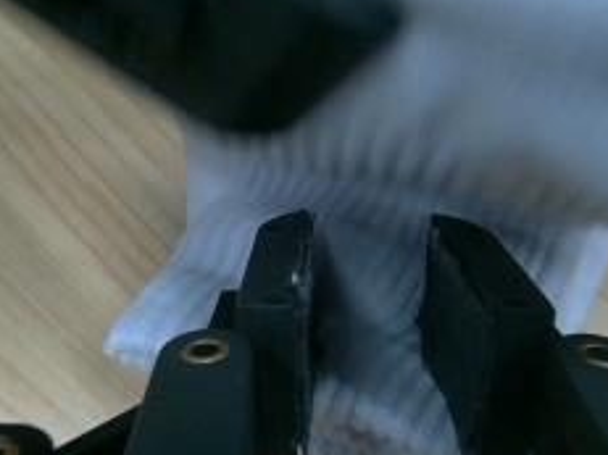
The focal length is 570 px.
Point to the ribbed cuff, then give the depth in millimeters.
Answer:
(385, 432), 86 millimeters

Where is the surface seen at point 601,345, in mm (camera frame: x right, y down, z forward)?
(36, 14, 68)

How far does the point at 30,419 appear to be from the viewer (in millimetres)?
112

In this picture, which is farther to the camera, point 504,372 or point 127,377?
point 127,377

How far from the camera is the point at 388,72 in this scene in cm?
6.9

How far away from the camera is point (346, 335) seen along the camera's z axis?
0.098 m

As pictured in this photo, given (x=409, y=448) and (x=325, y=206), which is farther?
(x=325, y=206)

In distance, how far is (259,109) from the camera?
0.065m

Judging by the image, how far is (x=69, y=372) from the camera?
116mm

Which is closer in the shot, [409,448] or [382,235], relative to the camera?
[409,448]

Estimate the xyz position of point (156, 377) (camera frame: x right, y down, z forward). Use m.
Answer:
(-0.016, 0.017, 0.063)

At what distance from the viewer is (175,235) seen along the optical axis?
13.3cm

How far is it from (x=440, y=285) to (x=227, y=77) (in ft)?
0.157

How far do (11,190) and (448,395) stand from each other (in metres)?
0.114

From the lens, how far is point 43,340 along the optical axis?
0.120m

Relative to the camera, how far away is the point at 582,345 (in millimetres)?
68

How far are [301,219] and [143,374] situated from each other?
0.042 meters
